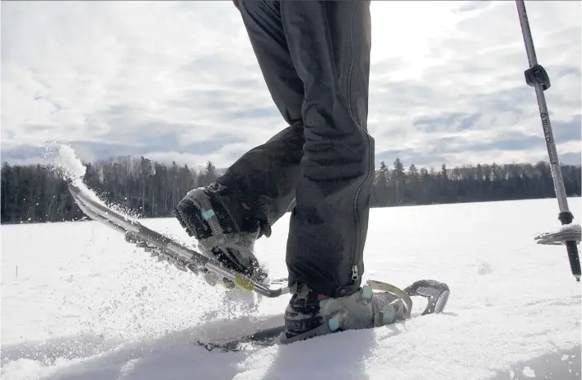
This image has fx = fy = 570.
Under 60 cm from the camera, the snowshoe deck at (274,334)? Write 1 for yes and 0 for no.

0

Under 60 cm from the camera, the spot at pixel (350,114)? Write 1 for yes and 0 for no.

0

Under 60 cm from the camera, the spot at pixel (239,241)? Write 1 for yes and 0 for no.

0

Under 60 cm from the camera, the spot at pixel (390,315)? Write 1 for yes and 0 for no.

0

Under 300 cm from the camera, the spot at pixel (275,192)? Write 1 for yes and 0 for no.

1

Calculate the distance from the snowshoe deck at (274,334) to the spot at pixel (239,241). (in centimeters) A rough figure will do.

23 cm

